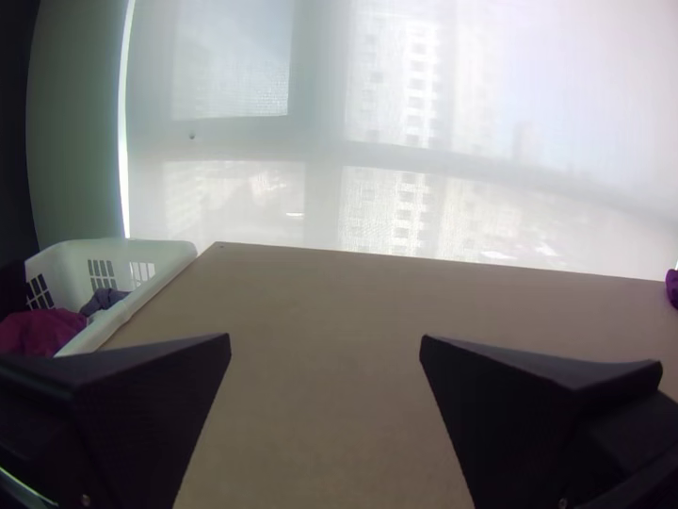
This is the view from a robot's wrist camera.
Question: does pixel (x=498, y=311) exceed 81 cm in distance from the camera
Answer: no

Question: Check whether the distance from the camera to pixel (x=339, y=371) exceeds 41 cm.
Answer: no

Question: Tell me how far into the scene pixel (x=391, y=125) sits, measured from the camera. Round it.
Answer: Roughly 67 cm.

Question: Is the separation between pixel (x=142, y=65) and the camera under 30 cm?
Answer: no

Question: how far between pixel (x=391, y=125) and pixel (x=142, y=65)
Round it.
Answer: Looks like 67 cm.

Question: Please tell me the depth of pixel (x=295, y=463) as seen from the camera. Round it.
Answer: Depth: 19 cm.

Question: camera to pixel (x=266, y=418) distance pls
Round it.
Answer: Approximately 22 cm.

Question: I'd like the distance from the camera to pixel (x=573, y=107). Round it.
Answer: Maybe 60 cm.

